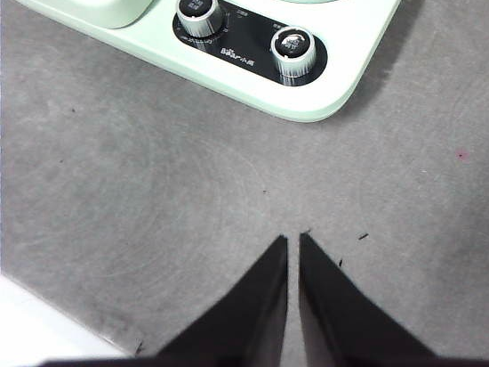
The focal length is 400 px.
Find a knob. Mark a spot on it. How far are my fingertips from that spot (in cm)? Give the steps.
Where the fingertips would meet: at (294, 248), depth ≈ 12.3 cm
Knob: at (198, 10), depth ≈ 31.1 cm
Forward = object depth − fingertip depth = 31.1 − 12.3 = 18.8 cm
Right of the fingertips ≈ -7.3 cm
Down from the fingertips ≈ -13.9 cm
Total distance = √(forward² + right² + down²) = √(18.8² + (-7.3)² + (-13.9)²) = 24.5 cm
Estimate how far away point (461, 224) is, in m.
0.311
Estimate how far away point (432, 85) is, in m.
0.357
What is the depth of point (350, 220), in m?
0.318
